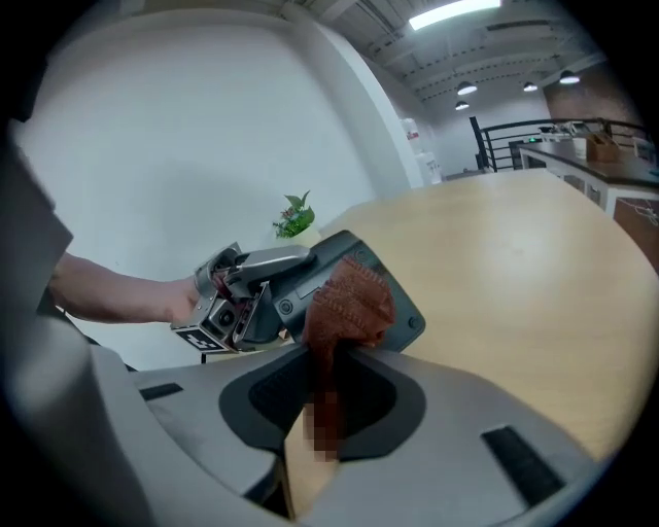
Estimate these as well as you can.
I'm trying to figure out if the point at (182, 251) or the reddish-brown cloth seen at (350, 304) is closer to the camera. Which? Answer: The reddish-brown cloth seen at (350, 304).
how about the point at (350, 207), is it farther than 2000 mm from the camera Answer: No.
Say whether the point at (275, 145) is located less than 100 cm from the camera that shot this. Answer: Yes.
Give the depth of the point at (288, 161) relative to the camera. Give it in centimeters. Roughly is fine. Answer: 70 cm.
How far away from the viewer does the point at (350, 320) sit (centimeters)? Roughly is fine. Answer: 9 cm.
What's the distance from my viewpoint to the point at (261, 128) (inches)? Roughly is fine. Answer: 23 in.
